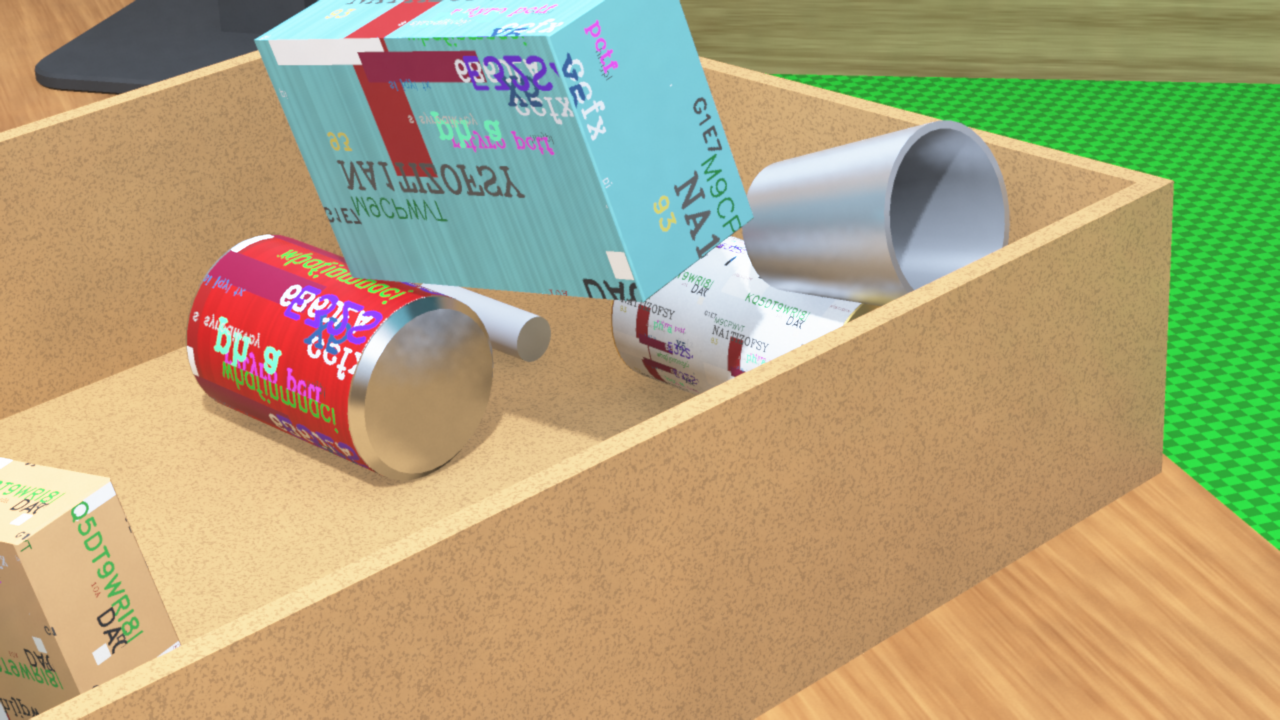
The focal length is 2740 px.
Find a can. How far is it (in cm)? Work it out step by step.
Pixel: (340, 356)
Edges: (198, 289), (482, 415)
Apparent size = √((482 − 198)² + (415 − 289)²) = 311 px
Actual size ≈ 12.6 cm
Distance = focal length × actual size ÷ apparent size = 2740 × 12.6 ÷ 311 = 111.0 cm
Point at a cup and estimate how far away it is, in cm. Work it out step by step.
Pixel: (847, 214)
Edges: (747, 255), (1005, 188)
Apparent size = √((1005 − 747)² + (255 − 188)²) = 267 px
Actual size ≈ 10.0 cm
Distance = focal length × actual size ÷ apparent size = 2740 × 10.0 ÷ 267 = 102.6 cm
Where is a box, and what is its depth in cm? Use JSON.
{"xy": [509, 141], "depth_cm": 95.4}
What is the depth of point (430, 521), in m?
1.04
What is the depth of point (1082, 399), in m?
1.00
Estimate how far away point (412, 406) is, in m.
1.05
